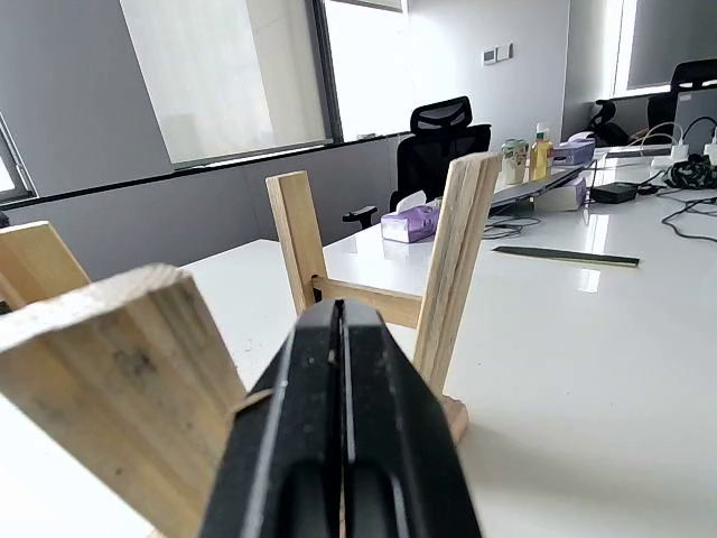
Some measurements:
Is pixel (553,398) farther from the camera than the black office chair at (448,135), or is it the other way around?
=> The black office chair at (448,135).
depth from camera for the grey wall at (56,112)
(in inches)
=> Approximately 43.8 inches.
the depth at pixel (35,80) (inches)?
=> Approximately 41.7 inches.
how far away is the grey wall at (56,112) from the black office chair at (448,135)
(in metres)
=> Approximately 1.621 metres.
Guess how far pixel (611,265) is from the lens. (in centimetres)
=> Approximately 53.7 centimetres.
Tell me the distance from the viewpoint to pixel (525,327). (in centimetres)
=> Approximately 41.9 centimetres.
